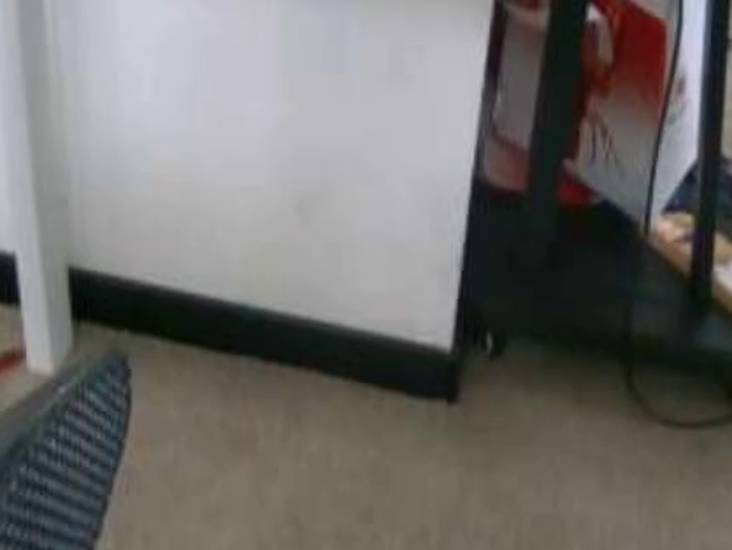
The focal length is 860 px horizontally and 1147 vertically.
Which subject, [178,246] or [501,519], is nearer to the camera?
[501,519]

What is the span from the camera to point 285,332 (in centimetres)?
93.5

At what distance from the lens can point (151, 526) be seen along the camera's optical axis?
763 mm

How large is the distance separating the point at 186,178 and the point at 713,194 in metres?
0.579

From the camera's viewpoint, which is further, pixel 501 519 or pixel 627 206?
pixel 627 206

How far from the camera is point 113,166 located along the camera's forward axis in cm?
90.1

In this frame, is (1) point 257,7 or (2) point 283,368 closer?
(1) point 257,7

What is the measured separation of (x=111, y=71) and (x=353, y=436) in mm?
368

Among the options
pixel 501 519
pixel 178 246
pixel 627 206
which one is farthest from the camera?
pixel 627 206

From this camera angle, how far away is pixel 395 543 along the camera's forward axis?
0.780 m

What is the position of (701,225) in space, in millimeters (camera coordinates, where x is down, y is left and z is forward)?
(-41, -386, 960)

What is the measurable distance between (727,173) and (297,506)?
0.826m

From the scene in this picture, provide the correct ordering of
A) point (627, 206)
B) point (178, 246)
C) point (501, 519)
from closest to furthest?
1. point (501, 519)
2. point (178, 246)
3. point (627, 206)

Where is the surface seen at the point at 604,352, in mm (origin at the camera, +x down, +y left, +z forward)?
(67, -273, 956)

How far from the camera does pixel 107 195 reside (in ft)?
2.997

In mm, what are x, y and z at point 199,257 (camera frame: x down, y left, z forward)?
(-13, 175, 925)

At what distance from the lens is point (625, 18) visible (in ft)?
3.086

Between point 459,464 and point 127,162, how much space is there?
41.4 centimetres

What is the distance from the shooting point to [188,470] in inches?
32.23

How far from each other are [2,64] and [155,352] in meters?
0.280

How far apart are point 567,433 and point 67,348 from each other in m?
0.541

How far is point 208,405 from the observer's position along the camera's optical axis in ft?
2.914

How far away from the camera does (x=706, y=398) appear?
1000 mm
